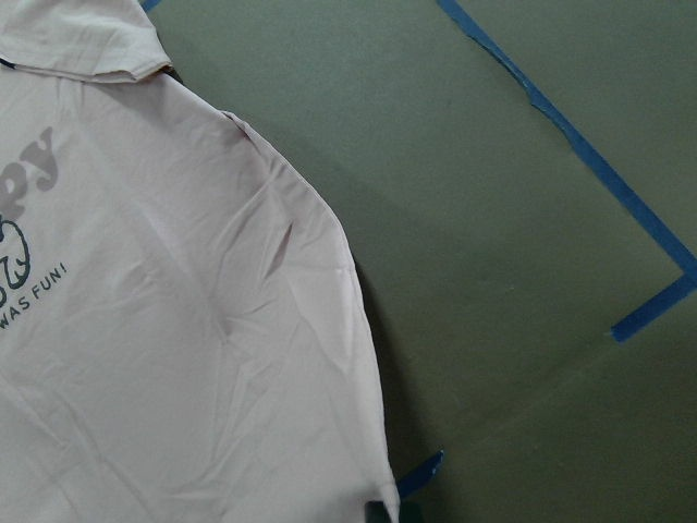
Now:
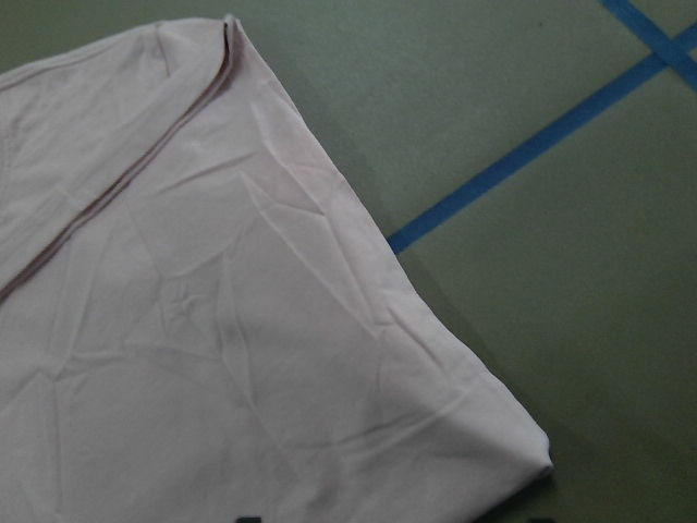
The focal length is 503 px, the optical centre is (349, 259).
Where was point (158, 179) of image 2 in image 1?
out of view
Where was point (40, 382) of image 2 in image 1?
out of view
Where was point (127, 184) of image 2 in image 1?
out of view
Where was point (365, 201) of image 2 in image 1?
out of view
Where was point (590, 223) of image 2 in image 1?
out of view
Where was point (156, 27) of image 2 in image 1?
out of view
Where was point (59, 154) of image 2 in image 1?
out of view
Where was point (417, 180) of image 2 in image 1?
out of view
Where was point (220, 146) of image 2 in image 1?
out of view
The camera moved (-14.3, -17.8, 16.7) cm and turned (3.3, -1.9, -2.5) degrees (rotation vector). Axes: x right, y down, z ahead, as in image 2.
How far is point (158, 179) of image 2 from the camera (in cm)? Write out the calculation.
In image 1: out of view, so can't triangulate
Depth by eye: about 29.1 cm
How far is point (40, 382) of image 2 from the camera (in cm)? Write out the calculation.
In image 1: out of view, so can't triangulate
Depth by eye: about 27.8 cm
